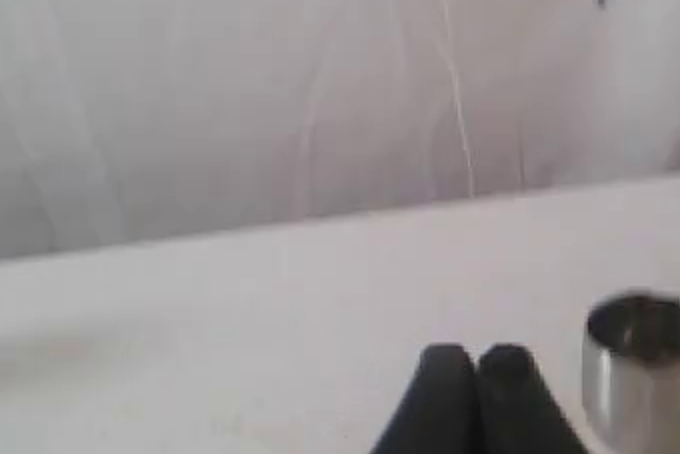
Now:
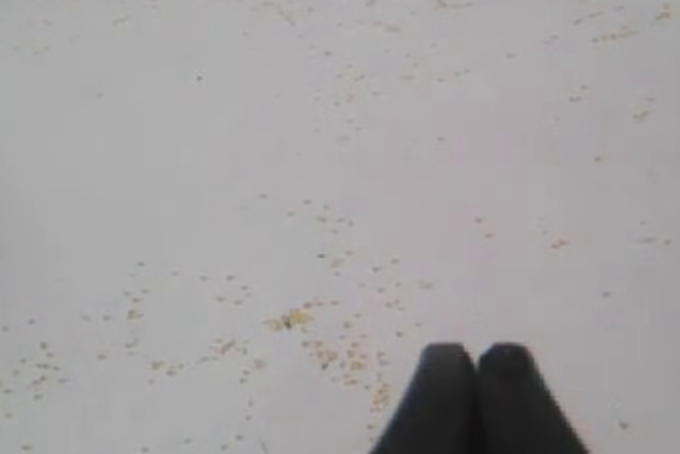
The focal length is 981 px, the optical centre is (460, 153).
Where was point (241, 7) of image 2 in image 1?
[266, 452]
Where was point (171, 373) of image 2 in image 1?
out of view
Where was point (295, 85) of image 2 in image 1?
out of view
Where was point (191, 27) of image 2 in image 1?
out of view
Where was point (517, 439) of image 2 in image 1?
on the gripper
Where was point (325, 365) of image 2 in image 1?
out of view
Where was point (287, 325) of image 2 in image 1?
out of view
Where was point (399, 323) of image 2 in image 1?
out of view
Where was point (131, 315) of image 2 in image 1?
out of view
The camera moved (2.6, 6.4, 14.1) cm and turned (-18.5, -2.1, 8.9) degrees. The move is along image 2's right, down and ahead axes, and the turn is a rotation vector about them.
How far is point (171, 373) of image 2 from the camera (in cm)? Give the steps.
Match in image 1: out of view, so can't triangulate
Estimated depth ≈ 30.3 cm
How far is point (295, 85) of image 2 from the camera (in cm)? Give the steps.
Match in image 1: out of view, so can't triangulate
Estimated depth ≈ 40.1 cm
